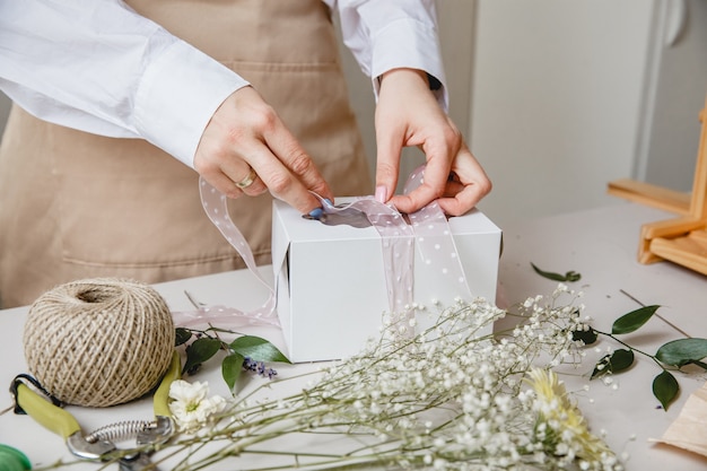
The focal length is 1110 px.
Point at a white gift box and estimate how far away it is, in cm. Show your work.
Position in the image: (358, 281)
Edge pixels: (277, 295), (498, 254)
Size in the image = √((498 − 277)² + (295 − 254)²) = 225 px
Actual size ≈ 19.6 cm
Depth = focal length × actual size / size in the image = 1110 × 19.6 / 225 = 96.7 cm
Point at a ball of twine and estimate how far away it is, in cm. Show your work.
Position in the image: (98, 341)
Edge pixels: (25, 348), (174, 333)
Size in the image = √((174 − 25)² + (348 − 333)²) = 150 px
Actual size ≈ 11.6 cm
Depth = focal length × actual size / size in the image = 1110 × 11.6 / 150 = 85.8 cm
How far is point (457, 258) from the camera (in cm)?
96.1
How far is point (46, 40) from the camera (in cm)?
105.3
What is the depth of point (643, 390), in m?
0.941
